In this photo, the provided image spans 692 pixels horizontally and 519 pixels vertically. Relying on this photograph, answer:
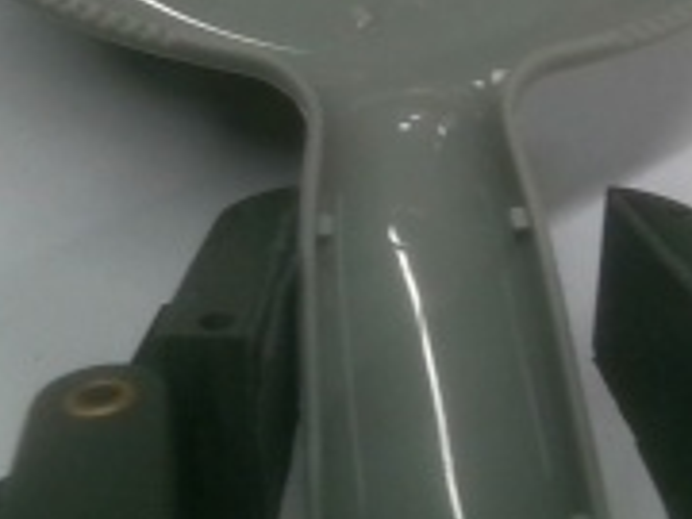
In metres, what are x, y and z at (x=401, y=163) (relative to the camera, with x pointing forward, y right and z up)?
(0.099, 0.007, 0.011)

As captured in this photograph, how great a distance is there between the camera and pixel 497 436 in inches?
3.23

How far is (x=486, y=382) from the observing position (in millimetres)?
85

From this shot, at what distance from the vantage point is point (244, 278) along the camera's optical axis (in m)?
0.081

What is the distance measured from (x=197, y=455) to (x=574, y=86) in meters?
0.097

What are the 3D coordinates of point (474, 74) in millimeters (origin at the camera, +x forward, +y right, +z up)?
(116, 18, 26)

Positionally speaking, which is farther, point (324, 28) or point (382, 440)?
point (324, 28)

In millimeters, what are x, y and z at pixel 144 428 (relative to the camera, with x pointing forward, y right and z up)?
(66, -15, -13)

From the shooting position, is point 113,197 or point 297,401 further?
point 113,197

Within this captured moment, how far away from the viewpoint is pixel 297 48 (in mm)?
135

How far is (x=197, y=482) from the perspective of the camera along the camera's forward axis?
2.90 inches

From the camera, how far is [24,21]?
140 mm

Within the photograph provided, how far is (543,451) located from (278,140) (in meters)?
0.071

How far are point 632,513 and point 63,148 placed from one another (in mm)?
102

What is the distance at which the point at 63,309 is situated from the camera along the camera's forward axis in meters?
0.128

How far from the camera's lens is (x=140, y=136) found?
0.140 meters

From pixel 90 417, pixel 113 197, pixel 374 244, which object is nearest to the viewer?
pixel 90 417

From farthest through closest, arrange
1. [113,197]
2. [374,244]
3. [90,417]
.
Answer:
[113,197] → [374,244] → [90,417]

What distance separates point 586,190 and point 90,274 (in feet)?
0.263

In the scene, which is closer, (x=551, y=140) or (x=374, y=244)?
(x=374, y=244)

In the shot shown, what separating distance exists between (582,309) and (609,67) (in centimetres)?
5.2

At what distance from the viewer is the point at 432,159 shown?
0.099 metres

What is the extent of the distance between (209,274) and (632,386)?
0.045 m
